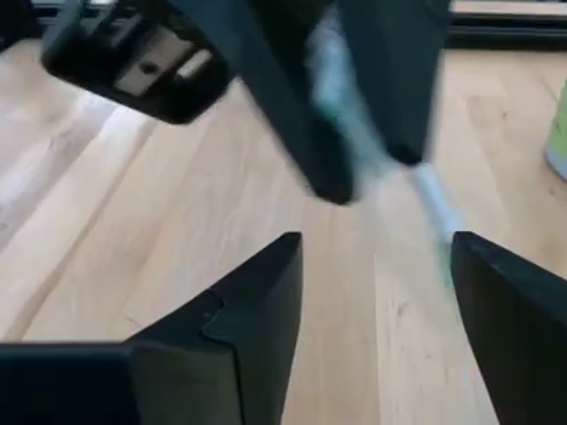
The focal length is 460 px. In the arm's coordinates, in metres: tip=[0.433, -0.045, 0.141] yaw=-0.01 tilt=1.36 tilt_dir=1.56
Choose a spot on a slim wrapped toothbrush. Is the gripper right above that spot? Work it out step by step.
Slim wrapped toothbrush: at (365, 146)
Where the gripper would land: (377, 249)
Error right in the picture ≈ -0.005 m
Error up in the picture ≈ -0.008 m, after correcting for the viewing angle (in raw pixels, the point is above the landing spot)
Picture right, in the arm's axes = (cos(yaw), sin(yaw)) = (cos(-0.01), sin(-0.01)) = (1.000, -0.010)
Picture up, in the arm's axes = (-sin(yaw), cos(yaw)) = (0.010, 1.000)
Move = error right × picture right + error up × picture up = -0.005 × (1.000, -0.010) + (-0.008) × (0.010, 1.000) = (-0.005, -0.008) m
Goal = tip + move = (0.433, -0.045) + (-0.005, -0.008) = (0.428, -0.053) m
Distance to move = √((-0.005)² + (-0.008)²) = 0.009 m
Lined up (within 0.02 m)? 0.009 < 0.02, so yes
